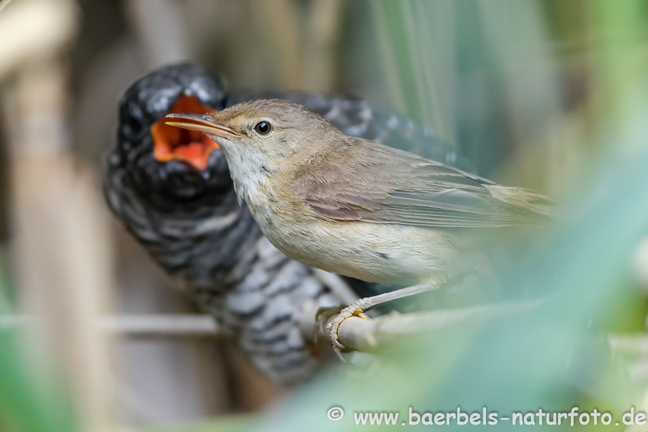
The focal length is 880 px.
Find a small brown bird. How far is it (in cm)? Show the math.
Pixel: (355, 197)
Endpoints: (169, 123), (537, 221)
Size in the image = √((537 - 169)² + (221 - 123)²) = 381 px
Physical size ≈ 11.0 cm
Depth = focal length · physical size / size in the image = 880 · 11.0 / 381 = 25.4 cm
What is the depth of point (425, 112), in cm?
28.0
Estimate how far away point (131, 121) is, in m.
0.38
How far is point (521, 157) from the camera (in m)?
0.37
